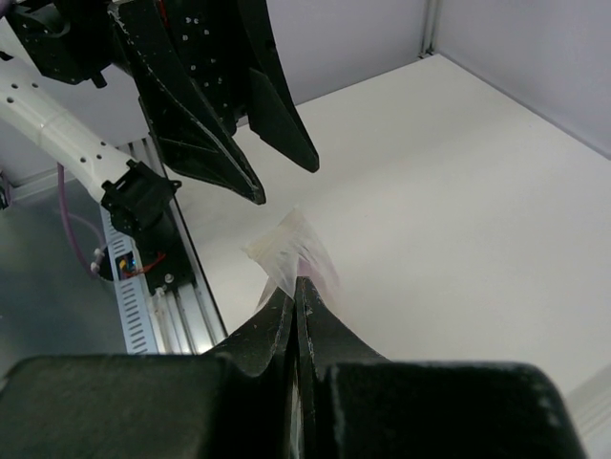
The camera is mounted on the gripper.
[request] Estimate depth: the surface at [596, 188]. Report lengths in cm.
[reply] 61.0 cm
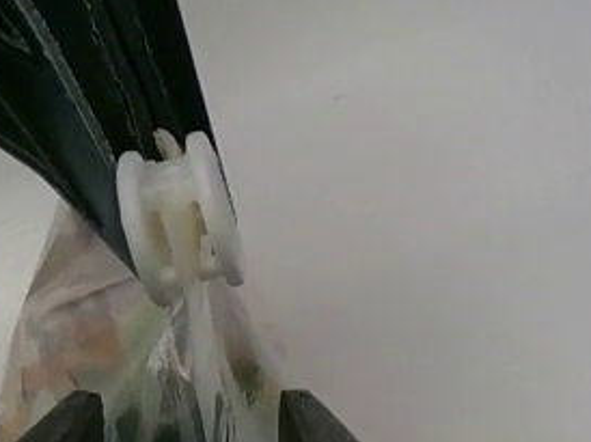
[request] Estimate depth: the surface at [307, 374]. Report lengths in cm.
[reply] 42.3 cm
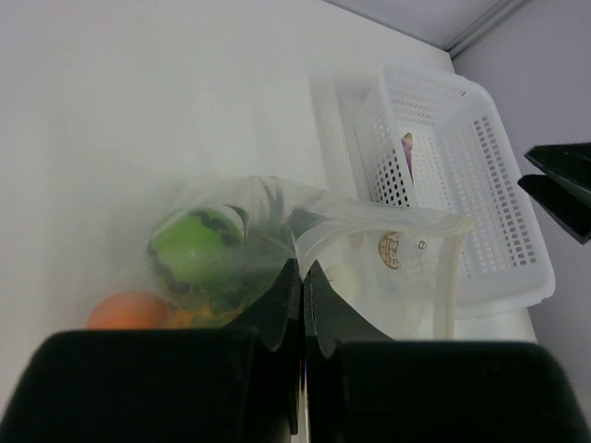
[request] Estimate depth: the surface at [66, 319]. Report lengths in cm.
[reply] 29.9 cm
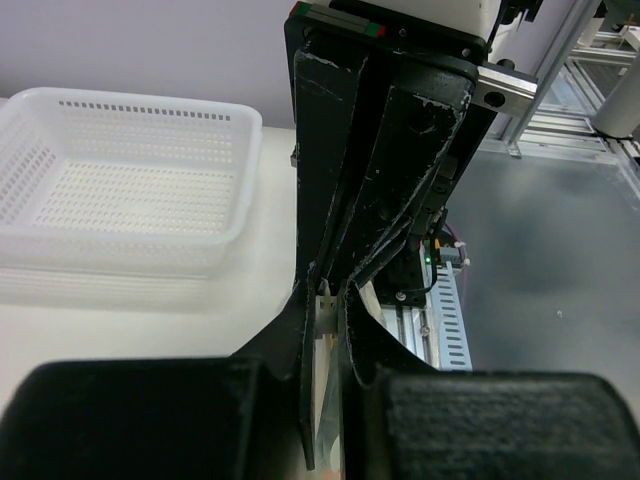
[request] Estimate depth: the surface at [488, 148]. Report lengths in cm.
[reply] 74.4 cm
